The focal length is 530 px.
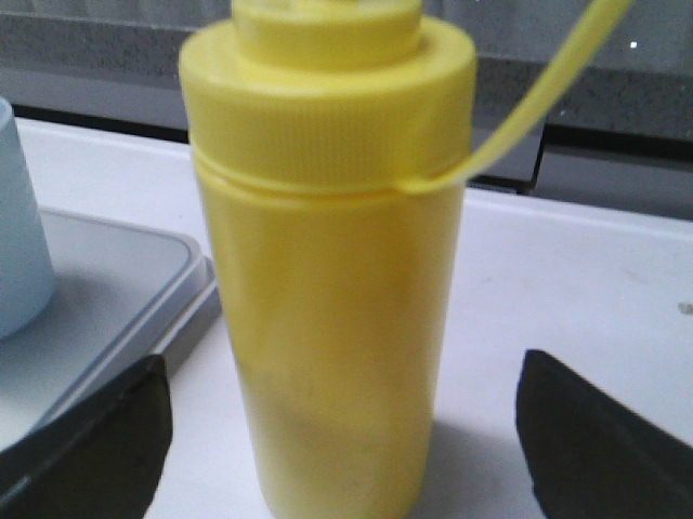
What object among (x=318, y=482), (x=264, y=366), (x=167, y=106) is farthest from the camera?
(x=167, y=106)

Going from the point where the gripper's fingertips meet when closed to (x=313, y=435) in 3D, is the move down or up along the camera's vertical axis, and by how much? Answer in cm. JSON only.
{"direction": "down", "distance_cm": 2.1}

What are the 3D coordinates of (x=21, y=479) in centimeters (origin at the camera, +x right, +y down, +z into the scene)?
(-4.1, 3.0, 6.9)

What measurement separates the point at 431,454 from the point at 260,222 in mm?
145

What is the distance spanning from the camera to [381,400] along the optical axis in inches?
5.73

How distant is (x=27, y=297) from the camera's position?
0.702 ft

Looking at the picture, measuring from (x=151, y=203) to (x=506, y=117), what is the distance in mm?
245

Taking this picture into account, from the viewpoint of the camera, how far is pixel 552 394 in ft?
0.327

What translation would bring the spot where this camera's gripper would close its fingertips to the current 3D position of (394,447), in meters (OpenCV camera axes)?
(0.012, 0.029, 0.045)

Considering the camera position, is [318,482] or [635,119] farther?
[635,119]

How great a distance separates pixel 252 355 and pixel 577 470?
8.0 cm

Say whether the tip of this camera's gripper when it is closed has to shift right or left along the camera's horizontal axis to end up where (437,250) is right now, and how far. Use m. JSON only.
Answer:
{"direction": "right", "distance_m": 0.020}

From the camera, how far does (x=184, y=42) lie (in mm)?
392

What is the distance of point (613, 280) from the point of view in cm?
29.7

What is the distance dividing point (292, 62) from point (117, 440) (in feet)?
0.237

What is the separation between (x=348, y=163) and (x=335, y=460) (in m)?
0.098

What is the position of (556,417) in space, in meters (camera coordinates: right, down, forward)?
(0.039, 0.031, 0.098)

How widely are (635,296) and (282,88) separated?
260 millimetres

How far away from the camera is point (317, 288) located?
4.57 inches

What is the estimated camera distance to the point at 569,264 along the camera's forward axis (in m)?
0.309

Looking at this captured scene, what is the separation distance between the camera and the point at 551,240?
0.329 m

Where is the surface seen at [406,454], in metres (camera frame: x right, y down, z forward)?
(0.020, 0.066, 0.170)

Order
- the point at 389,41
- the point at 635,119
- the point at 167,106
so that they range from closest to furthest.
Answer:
the point at 389,41, the point at 635,119, the point at 167,106

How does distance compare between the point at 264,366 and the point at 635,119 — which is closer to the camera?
the point at 264,366

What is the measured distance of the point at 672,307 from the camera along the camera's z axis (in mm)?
279

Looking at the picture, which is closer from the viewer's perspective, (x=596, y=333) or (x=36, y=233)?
(x=36, y=233)

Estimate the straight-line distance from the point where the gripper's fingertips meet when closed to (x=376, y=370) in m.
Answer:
0.021
